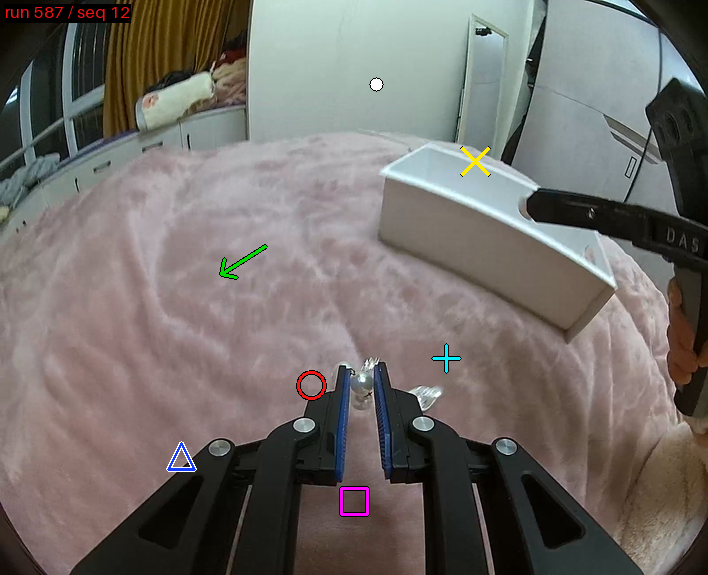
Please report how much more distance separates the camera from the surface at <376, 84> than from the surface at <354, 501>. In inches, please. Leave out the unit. 34.6
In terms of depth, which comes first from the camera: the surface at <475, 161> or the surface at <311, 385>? surface at <311, 385>
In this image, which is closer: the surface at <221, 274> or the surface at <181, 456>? surface at <181, 456>
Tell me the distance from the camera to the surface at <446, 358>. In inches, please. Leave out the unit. 8.8
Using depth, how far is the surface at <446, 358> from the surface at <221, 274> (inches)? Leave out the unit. 8.6
